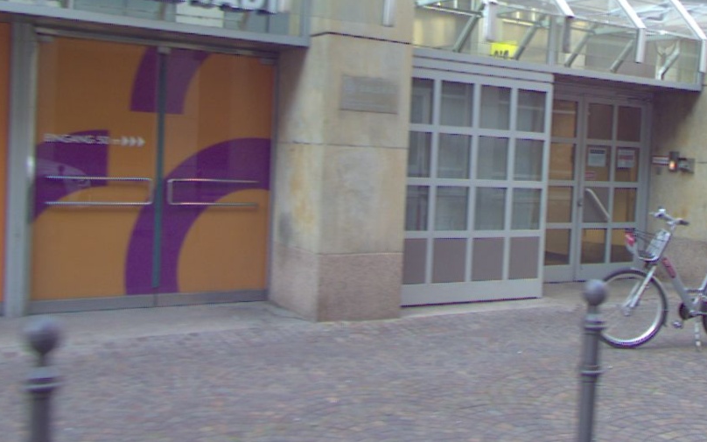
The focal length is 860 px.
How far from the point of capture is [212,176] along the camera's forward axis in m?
7.96

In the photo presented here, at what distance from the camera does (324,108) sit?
721 centimetres

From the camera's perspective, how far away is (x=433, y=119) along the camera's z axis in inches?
324

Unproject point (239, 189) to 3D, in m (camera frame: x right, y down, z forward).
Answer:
(-1.05, -0.29, 8.09)

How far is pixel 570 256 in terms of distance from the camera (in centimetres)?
1030

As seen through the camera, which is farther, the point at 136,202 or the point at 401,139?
the point at 401,139

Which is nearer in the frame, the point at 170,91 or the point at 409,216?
the point at 170,91

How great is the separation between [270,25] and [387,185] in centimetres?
166

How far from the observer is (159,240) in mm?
7748

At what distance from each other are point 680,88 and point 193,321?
6473 millimetres

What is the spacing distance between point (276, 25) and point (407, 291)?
2.69m

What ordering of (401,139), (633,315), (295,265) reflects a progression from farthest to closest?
(401,139)
(295,265)
(633,315)

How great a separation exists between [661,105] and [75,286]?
7.18 metres

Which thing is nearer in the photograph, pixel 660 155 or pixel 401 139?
pixel 401 139

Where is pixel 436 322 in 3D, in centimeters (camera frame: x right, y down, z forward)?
(74, 87, 768)

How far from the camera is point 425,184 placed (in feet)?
27.1

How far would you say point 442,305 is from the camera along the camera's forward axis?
8.24 meters

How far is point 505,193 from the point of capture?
873 centimetres

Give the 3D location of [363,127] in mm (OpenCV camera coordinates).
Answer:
(96, -780, 7444)

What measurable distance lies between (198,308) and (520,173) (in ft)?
11.7

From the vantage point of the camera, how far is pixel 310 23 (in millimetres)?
7335

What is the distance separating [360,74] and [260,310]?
2.17 m

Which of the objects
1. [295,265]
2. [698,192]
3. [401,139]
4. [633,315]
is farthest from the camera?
[698,192]
